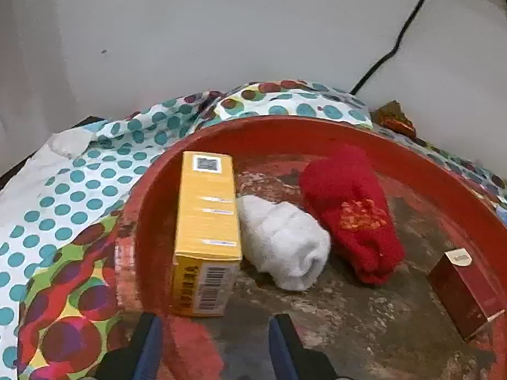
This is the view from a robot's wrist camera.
Q1. From end to end, how long is the yellow carton near (209,239)? No need to be exact. Say it as you would aloud.
A1. Ten centimetres.

Q2. check: width of the yellow carton near (209,239) < 2 centimetres?
A2. No.

Q3. In this picture, how far from the camera is the round red tray near (391,336)? No need to be exact. Say it as you would aloud.
A3. Nineteen centimetres.

Q4. What distance is there between the round red tray near (391,336) and the fuzzy red sock near (340,187)? No need to be exact. Say it as you would aloud.
A4. Eleven centimetres.

